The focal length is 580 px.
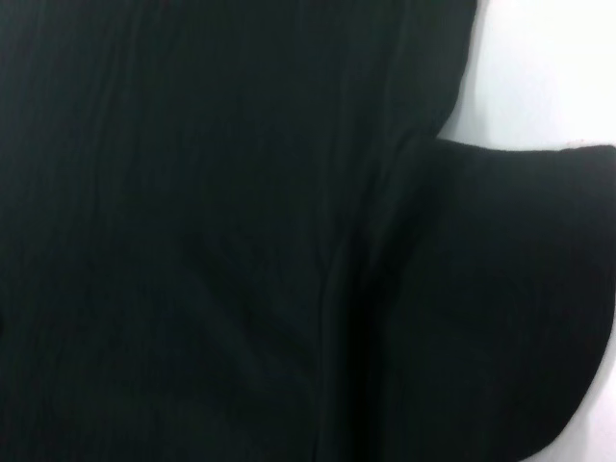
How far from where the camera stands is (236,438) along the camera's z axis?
0.806 feet

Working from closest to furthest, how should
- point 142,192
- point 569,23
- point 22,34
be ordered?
1. point 569,23
2. point 142,192
3. point 22,34

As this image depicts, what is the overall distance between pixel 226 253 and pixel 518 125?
0.15m

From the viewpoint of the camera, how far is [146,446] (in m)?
0.27

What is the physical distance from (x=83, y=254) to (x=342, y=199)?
176 millimetres

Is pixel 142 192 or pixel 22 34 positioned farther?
pixel 22 34

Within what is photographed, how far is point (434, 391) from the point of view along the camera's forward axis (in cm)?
21.0

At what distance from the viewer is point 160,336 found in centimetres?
29.0

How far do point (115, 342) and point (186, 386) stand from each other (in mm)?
59

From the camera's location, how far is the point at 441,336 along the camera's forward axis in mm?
217

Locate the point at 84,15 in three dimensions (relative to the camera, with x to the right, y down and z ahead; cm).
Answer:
(-18.4, -17.4, 47.2)

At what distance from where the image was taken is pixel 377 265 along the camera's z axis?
242 mm

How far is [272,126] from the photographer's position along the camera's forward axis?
30.5 cm

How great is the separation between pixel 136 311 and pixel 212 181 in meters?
0.08

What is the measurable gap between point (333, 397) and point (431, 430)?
1.61 inches

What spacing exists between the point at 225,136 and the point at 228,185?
0.109ft

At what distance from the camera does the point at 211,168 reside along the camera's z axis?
319 mm

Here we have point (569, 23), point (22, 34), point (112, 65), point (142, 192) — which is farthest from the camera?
point (22, 34)

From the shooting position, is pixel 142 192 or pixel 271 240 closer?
pixel 271 240

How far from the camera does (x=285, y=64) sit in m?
0.32

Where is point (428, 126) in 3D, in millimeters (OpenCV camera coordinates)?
(50, -46, 255)

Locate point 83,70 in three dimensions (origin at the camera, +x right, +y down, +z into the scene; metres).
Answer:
(-0.171, -0.121, 0.438)

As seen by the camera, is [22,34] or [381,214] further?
[22,34]
